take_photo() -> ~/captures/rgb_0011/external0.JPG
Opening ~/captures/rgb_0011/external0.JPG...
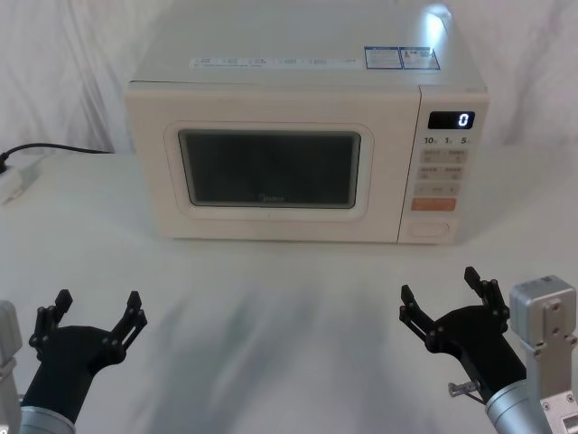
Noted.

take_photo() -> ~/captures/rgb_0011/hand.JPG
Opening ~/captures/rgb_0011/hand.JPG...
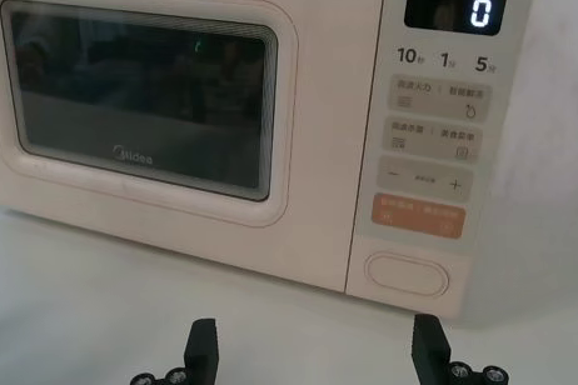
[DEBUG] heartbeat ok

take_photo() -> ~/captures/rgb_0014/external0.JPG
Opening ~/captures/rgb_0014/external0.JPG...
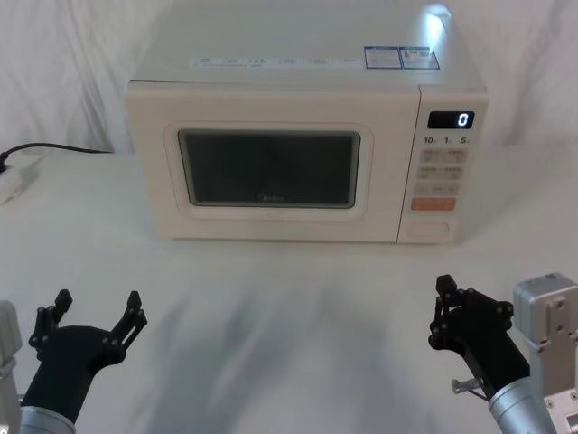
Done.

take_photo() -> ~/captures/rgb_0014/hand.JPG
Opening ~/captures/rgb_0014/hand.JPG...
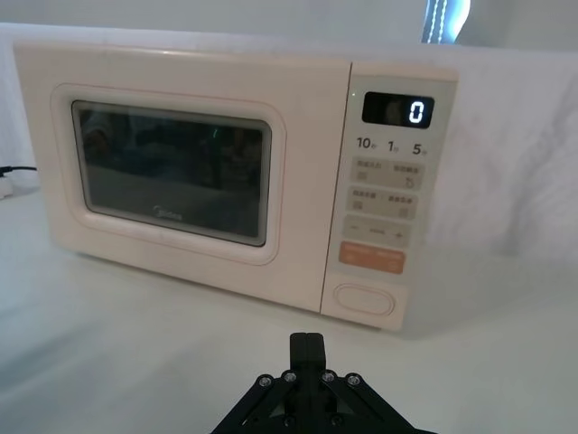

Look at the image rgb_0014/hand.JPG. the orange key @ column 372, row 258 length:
5.8 cm.
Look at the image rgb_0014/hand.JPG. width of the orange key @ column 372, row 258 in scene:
2.2 cm.
